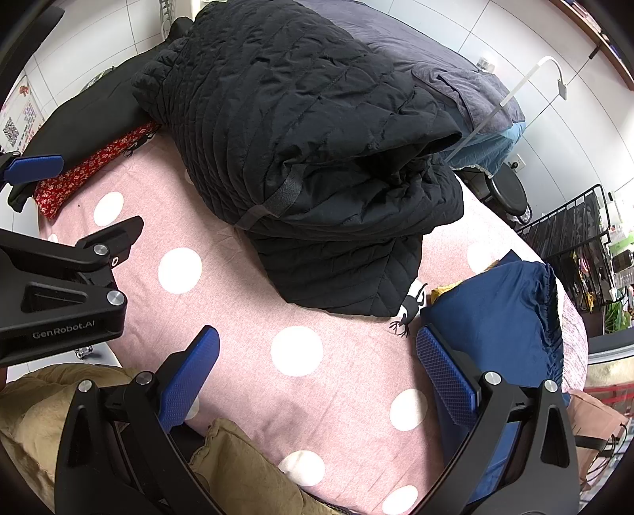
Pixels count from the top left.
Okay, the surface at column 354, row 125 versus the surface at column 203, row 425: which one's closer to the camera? The surface at column 354, row 125
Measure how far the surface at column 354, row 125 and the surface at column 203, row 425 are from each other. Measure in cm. 21.5 centimetres
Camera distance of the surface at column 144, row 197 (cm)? 22.8 centimetres
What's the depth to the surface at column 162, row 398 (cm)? 5.3 centimetres
